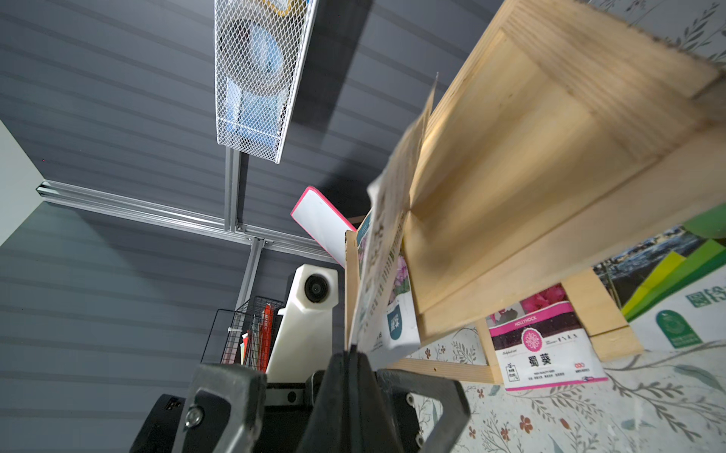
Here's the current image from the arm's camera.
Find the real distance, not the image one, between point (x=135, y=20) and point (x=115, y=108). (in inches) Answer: About 7.7 inches
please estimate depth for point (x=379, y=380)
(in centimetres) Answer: About 18.9 centimetres
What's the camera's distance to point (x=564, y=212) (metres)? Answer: About 0.119 metres
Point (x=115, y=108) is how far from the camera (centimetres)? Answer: About 52.3 centimetres
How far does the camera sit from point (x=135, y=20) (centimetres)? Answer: About 41.1 centimetres
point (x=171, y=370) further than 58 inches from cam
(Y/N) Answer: N
